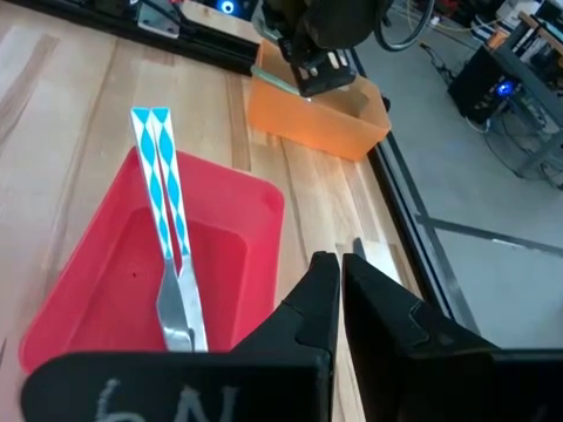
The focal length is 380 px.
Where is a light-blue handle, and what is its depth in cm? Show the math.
Location: (140, 113)
Edge pixels: (139, 108), (167, 259)
Size in pixels = sqrt((167 - 139)^2 + (259 - 108)^2) = 154 px
True size ≈ 11.8 cm
Depth = focal length * true size / size in pixels = 380 * 11.8 / 154 = 29.1 cm
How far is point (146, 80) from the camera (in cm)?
45.2
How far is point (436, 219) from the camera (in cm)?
206.9
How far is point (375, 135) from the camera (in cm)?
49.6
